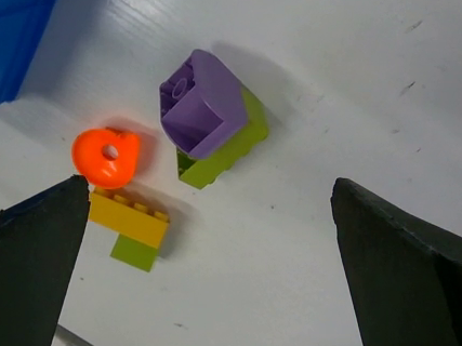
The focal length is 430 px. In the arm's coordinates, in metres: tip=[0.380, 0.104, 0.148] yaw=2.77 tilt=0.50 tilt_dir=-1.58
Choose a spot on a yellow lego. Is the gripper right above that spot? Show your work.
Yellow lego: pixel (136, 222)
Going straight down, the gripper lands at: (258, 78)
Error right in the picture ≈ -0.081 m
Error up in the picture ≈ -0.103 m
Picture right, in the arm's axes = (cos(yaw), sin(yaw)) = (cos(2.77), sin(2.77)) = (-0.932, 0.363)
Picture up, in the arm's axes = (-sin(yaw), cos(yaw)) = (-0.363, -0.932)
Move = error right * picture right + error up * picture up = -0.081 * (-0.932, 0.363) + (-0.103) * (-0.363, -0.932) = (0.113, 0.067) m
Target = tip + move = (0.380, 0.104) + (0.113, 0.067) = (0.493, 0.171) m
Length of the move = sqrt(0.113^2 + 0.067^2) = 0.131 m
Lined up (within 0.02 m)? 0.131 >= 0.02, so no
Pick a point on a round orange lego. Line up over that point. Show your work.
Round orange lego: pixel (103, 154)
Going straight down, the gripper lands at: (258, 78)
Error right in the picture ≈ -0.112 m
Error up in the picture ≈ -0.062 m
Picture right, in the arm's axes = (cos(yaw), sin(yaw)) = (cos(2.77), sin(2.77)) = (-0.932, 0.363)
Picture up, in the arm's axes = (-sin(yaw), cos(yaw)) = (-0.363, -0.932)
Move = error right * picture right + error up * picture up = -0.112 * (-0.932, 0.363) + (-0.062) * (-0.363, -0.932) = (0.127, 0.017) m
Target = tip + move = (0.380, 0.104) + (0.127, 0.017) = (0.507, 0.121) m
Length of the move = sqrt(0.127^2 + 0.017^2) = 0.128 m
Already lined up (within 0.02 m)? 0.128 >= 0.02, so no
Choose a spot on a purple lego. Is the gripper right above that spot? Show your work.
Purple lego: pixel (201, 103)
Going straight down, the gripper lands at: (258, 78)
Error right in the picture ≈ -0.023 m
Error up in the picture ≈ 0.001 m
Picture right, in the arm's axes = (cos(yaw), sin(yaw)) = (cos(2.77), sin(2.77)) = (-0.932, 0.363)
Picture up, in the arm's axes = (-sin(yaw), cos(yaw)) = (-0.363, -0.932)
Move = error right * picture right + error up * picture up = -0.023 * (-0.932, 0.363) + 0.001 * (-0.363, -0.932) = (0.021, -0.009) m
Target = tip + move = (0.380, 0.104) + (0.021, -0.009) = (0.401, 0.095) m
Length of the move = sqrt(0.021^2 + (-0.009)^2) = 0.023 m
Lined up (within 0.02 m)? 0.023 >= 0.02, so no
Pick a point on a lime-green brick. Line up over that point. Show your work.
Lime-green brick: pixel (130, 251)
Going straight down, the gripper lands at: (258, 78)
Error right in the picture ≈ -0.088 m
Error up in the picture ≈ -0.128 m
Picture right, in the arm's axes = (cos(yaw), sin(yaw)) = (cos(2.77), sin(2.77)) = (-0.932, 0.363)
Picture up, in the arm's axes = (-sin(yaw), cos(yaw)) = (-0.363, -0.932)
Move = error right * picture right + error up * picture up = -0.088 * (-0.932, 0.363) + (-0.128) * (-0.363, -0.932) = (0.128, 0.087) m
Target = tip + move = (0.380, 0.104) + (0.128, 0.087) = (0.508, 0.191) m
Length of the move = sqrt(0.128^2 + 0.087^2) = 0.155 m
Already lined up (within 0.02 m)? 0.155 >= 0.02, so no
